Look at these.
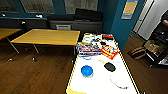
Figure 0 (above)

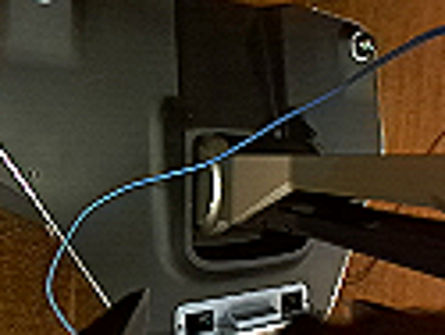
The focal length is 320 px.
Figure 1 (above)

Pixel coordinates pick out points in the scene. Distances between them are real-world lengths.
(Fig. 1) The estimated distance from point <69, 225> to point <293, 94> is 390mm.
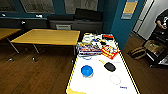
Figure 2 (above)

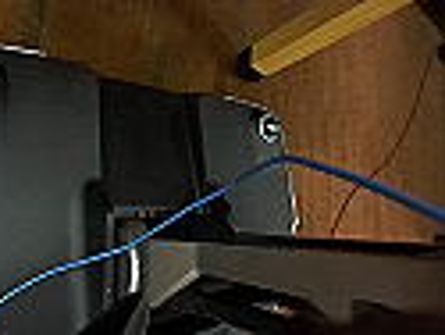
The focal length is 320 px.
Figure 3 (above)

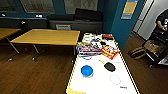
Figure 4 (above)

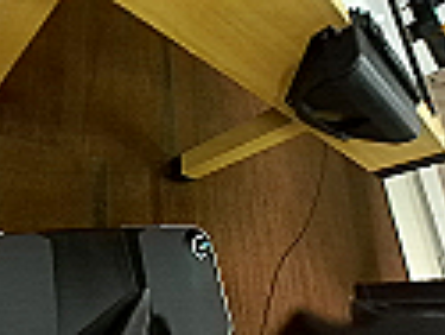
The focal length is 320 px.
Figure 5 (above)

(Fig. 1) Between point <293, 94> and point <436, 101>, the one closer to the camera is point <293, 94>.
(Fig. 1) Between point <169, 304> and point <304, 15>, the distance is 503mm.
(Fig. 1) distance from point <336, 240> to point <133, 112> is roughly 282mm
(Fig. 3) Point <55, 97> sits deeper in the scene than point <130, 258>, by 71mm.
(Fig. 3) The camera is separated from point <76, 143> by 442mm.
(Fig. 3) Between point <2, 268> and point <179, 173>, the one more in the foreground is point <2, 268>.
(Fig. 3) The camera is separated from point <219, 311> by 299mm.
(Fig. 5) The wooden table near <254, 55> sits 385mm from the camera.
